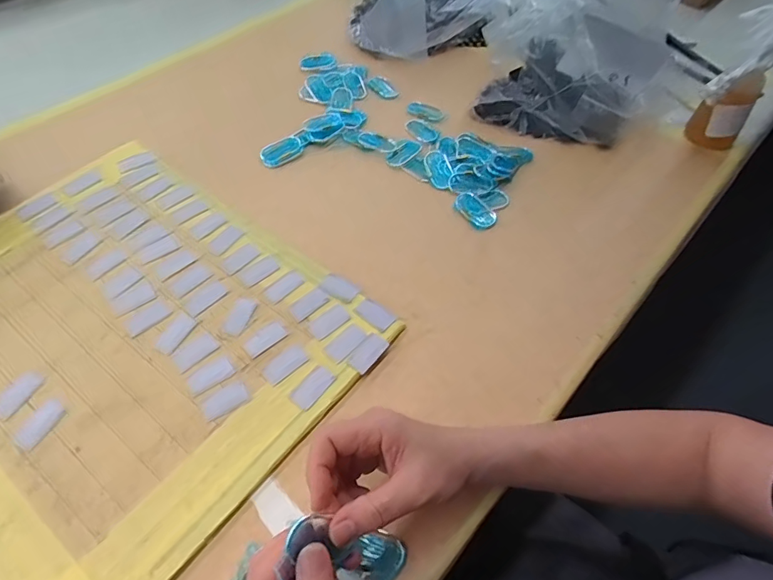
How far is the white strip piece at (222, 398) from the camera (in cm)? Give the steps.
Opposite edges: (203, 413), (246, 387)
Actual size ≈ 4.7 cm
Apparent size = √((246 − 203)² + (413 − 387)²) = 50 px
Focal length ≈ 460 px
Depth = focal length × actual size ÷ apparent size = 460 × 4.7 ÷ 50 = 43.2 cm
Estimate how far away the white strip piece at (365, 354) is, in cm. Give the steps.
Opposite edges: (382, 337), (353, 368)
Actual size ≈ 4.2 cm
Apparent size = √((382 − 353)² + (368 − 337)²) = 42 px
Depth = focal length × actual size ÷ apparent size = 460 × 4.2 ÷ 42 = 46.0 cm
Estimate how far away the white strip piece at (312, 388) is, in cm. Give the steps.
Opposite edges: (329, 370), (296, 405)
Actual size ≈ 4.5 cm
Apparent size = √((329 − 296)² + (405 − 370)²) = 48 px
Depth = focal length × actual size ÷ apparent size = 460 × 4.5 ÷ 48 = 43.1 cm
